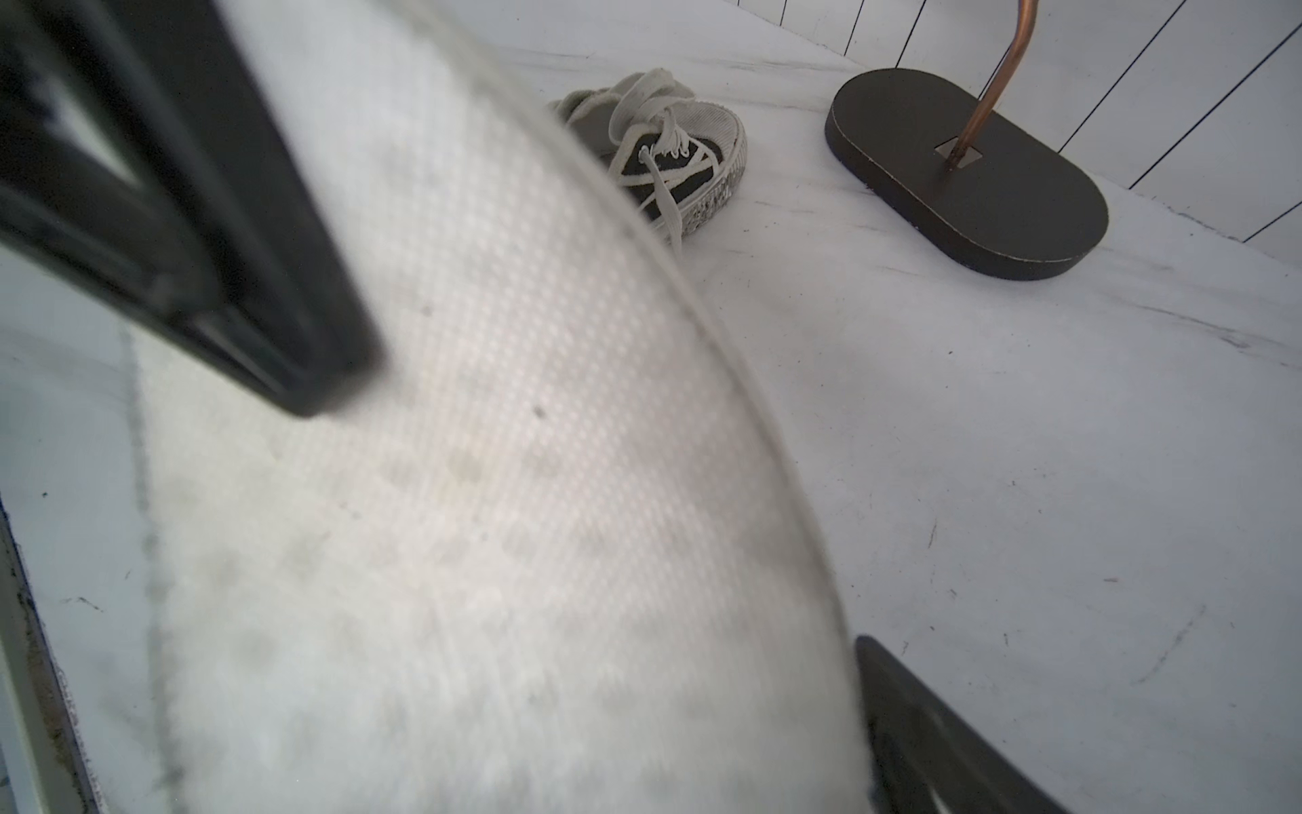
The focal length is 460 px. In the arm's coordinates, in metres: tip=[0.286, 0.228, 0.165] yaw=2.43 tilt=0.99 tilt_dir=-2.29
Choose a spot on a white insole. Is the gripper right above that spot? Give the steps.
White insole: pixel (493, 458)
Where the gripper would land: (634, 679)
Offset right in the picture ≈ -0.018 m
Offset up in the picture ≈ 0.020 m
Picture right, in the arm's axes = (cos(yaw), sin(yaw)) = (cos(2.43), sin(2.43)) = (-0.757, 0.653)
Picture up, in the arm's axes = (-sin(yaw), cos(yaw)) = (-0.653, -0.757)
Move = offset right * picture right + offset up * picture up = -0.018 * (-0.757, 0.653) + 0.020 * (-0.653, -0.757) = (0.001, -0.027) m
New position = tip + move = (0.286, 0.228) + (0.001, -0.027) = (0.287, 0.201) m
Distance to move = sqrt(0.001^2 + (-0.027)^2) = 0.027 m
Lined up (within 0.02 m)? 0.027 >= 0.02, so no
